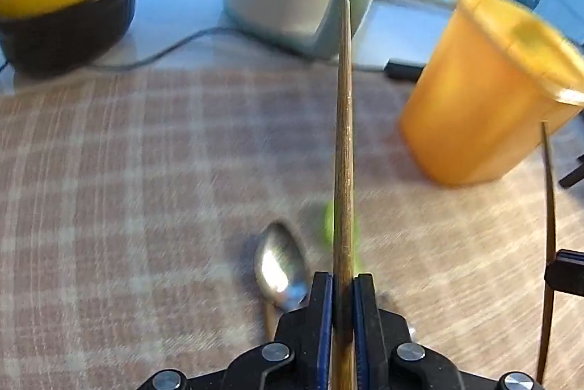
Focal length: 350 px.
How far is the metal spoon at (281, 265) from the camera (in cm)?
21.3
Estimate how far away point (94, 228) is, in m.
0.179
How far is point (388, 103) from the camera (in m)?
0.336
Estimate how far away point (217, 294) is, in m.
0.188
